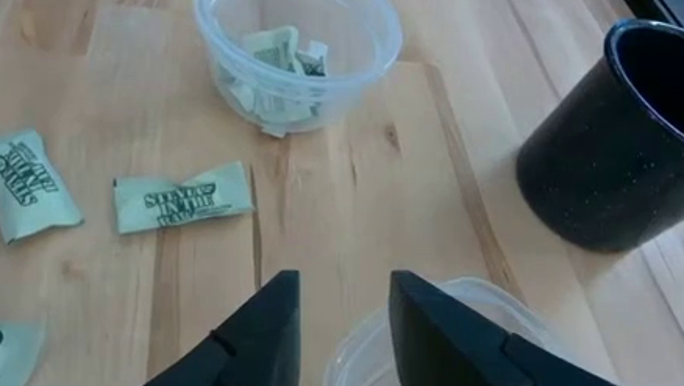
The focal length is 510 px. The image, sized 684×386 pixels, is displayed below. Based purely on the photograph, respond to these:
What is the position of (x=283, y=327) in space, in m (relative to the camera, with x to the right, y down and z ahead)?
(-0.009, 0.021, 0.077)

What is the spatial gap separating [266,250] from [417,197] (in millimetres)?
92

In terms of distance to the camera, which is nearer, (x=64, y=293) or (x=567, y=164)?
(x=64, y=293)

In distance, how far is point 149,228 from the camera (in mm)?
217

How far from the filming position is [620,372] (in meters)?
0.253

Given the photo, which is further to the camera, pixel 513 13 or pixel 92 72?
pixel 513 13

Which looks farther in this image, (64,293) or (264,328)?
(64,293)

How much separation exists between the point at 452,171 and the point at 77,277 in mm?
203

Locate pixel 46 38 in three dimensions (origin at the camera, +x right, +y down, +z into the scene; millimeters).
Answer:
(-160, -83, 265)

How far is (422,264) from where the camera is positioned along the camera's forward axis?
25.4cm

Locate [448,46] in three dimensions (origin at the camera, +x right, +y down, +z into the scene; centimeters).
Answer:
(7.5, -10.4, 37.1)

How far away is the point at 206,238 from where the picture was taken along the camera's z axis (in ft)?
0.743

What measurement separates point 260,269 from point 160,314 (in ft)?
0.156

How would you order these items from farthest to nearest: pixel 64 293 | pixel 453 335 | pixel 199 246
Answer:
pixel 199 246, pixel 64 293, pixel 453 335

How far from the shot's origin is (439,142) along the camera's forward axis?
0.309 metres

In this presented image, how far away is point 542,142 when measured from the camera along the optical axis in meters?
0.295

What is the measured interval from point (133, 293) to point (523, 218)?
211mm

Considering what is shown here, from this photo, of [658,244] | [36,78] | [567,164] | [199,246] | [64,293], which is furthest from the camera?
[658,244]

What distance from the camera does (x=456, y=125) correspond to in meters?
0.323

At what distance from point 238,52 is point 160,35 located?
92 millimetres

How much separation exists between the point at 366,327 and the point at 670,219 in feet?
0.549

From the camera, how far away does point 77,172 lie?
0.739 ft

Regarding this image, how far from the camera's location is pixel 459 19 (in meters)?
0.396
